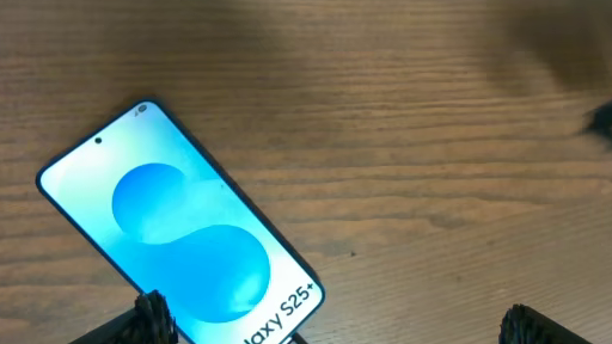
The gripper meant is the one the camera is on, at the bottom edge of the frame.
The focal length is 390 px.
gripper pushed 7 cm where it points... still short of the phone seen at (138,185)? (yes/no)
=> Yes.
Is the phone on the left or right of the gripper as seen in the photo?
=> left
